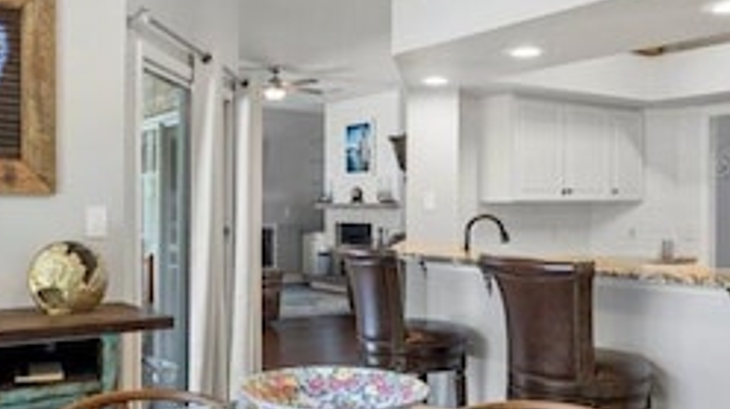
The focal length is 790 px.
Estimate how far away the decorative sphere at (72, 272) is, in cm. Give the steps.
Endpoints: (26, 276), (107, 276)
Real size ≈ 28.7 cm
Apparent size = 107 - 26 = 81 px
Distance from the camera = focal length * real size / apparent size = 790 * 28.7 / 81 = 279.9 cm
